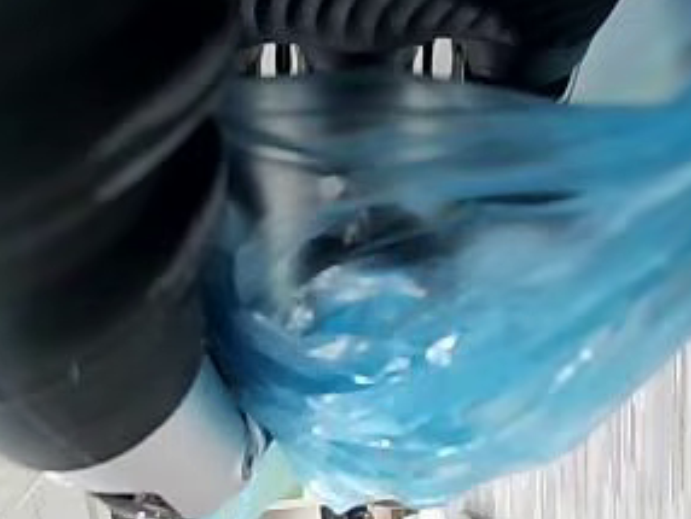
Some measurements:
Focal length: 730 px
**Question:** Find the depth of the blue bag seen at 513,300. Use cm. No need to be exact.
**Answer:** 9 centimetres

